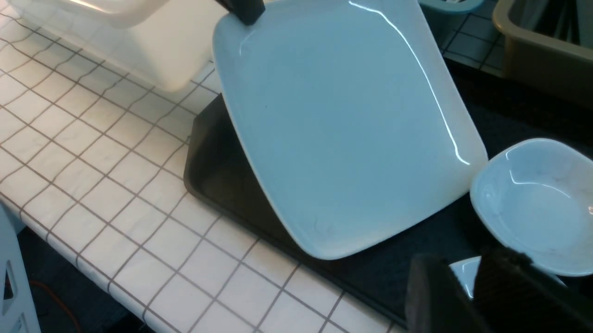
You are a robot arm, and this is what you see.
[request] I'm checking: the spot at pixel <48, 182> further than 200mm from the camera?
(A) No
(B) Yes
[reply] (B)
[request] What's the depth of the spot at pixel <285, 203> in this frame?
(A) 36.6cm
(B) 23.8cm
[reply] (A)
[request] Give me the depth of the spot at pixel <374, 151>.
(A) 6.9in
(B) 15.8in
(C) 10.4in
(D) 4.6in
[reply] (B)
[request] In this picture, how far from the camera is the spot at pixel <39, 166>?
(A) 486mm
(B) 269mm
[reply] (A)
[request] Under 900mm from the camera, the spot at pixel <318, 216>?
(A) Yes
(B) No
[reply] (A)
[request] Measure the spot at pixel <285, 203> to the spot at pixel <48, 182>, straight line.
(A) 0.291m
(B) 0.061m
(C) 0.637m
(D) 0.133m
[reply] (A)
